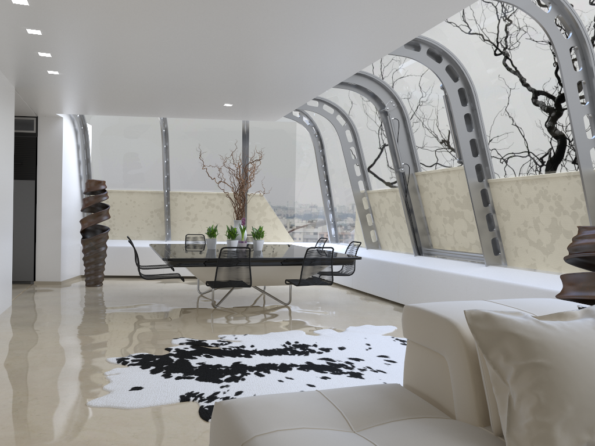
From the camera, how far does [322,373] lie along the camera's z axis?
13.5 feet

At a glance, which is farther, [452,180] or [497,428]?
[452,180]

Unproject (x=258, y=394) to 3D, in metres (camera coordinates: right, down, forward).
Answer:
(-0.27, 1.19, 3.59)

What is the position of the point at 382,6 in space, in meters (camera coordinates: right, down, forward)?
(0.66, -1.68, 3.99)

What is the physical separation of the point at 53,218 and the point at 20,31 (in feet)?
15.9

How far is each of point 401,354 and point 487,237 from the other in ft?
6.81

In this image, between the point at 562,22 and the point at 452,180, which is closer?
the point at 562,22

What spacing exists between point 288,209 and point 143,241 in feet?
9.77

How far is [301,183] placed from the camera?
10485 mm

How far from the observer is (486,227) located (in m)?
6.00

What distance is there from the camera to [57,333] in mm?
5317

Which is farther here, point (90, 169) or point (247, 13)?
point (90, 169)

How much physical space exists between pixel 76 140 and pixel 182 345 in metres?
6.22

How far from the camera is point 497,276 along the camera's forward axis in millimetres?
5559

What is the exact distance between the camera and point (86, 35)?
479 cm

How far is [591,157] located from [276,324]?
144 inches

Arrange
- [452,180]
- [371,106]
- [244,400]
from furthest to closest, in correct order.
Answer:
[371,106], [452,180], [244,400]

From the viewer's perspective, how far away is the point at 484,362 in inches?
76.1

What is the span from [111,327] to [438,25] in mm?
4722

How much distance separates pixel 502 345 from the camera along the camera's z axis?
5.95 feet

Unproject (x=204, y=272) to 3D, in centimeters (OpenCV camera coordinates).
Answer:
(-115, 61, 637)

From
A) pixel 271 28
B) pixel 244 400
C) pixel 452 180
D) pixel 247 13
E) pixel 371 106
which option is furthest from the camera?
pixel 371 106

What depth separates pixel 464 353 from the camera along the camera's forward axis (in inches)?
80.0
